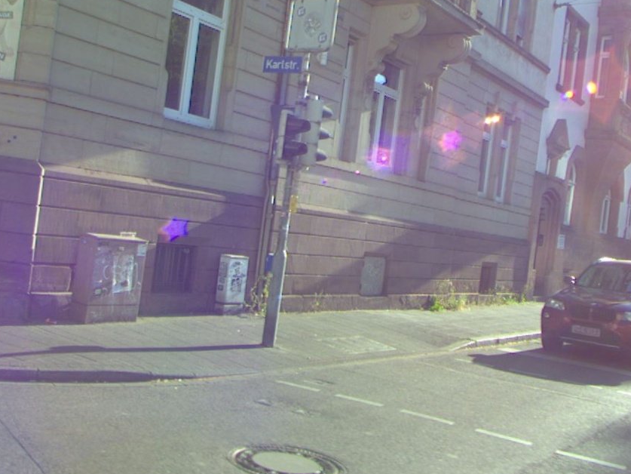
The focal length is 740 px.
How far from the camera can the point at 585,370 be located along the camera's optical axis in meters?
11.2

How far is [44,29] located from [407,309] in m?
9.45

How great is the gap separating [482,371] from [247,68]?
17.2ft

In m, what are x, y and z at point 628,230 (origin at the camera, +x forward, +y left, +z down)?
(31.84, -12.77, -0.27)

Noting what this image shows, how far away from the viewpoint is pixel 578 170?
24.8 metres

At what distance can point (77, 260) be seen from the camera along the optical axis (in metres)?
8.53

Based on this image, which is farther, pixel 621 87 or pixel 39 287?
pixel 621 87

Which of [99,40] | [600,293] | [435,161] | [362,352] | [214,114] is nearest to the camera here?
[99,40]

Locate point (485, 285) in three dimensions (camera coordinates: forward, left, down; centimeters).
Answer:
(1960, -431, 120)

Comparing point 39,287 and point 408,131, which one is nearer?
point 39,287

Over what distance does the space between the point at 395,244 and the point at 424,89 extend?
299cm

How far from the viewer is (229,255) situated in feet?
34.8

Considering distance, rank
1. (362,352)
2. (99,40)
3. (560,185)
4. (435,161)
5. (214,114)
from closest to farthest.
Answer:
(99,40) → (362,352) → (214,114) → (435,161) → (560,185)

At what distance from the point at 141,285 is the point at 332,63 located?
17.6 ft

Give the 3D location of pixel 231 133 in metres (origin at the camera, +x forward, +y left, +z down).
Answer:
(10.72, 1.24, -1.46)

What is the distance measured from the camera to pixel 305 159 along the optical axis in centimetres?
925

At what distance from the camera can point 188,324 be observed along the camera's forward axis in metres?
9.39

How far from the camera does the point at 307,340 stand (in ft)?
32.3

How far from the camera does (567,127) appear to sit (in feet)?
75.8

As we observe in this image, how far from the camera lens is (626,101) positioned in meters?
26.3

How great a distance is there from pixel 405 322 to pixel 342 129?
3.47 m

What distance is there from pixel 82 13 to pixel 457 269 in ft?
37.2
